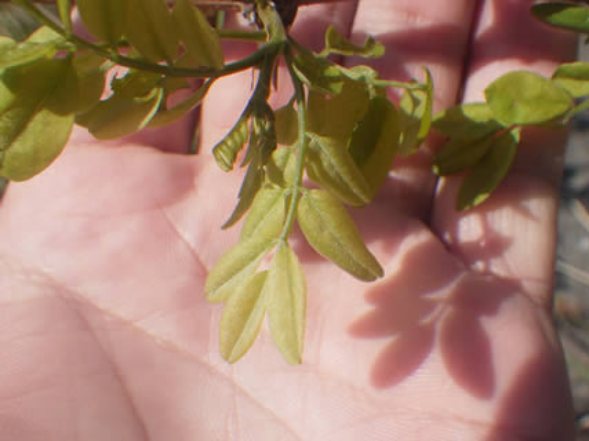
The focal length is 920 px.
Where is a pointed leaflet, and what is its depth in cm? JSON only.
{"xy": [287, 303], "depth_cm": 13.7}
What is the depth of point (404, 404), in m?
0.167
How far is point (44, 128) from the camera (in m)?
0.129
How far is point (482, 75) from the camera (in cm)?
20.2
